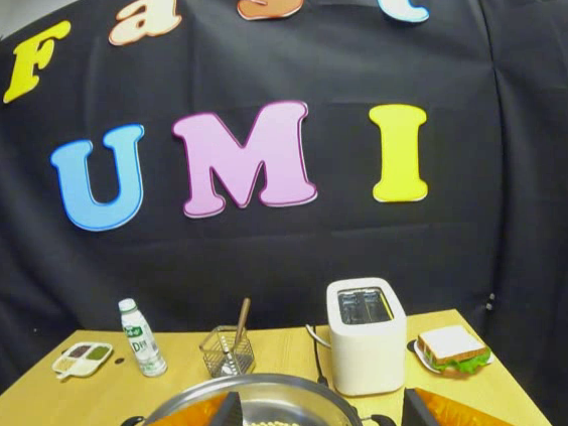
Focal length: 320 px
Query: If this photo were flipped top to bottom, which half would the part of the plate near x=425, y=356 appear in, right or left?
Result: right
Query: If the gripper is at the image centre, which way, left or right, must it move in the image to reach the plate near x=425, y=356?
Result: right
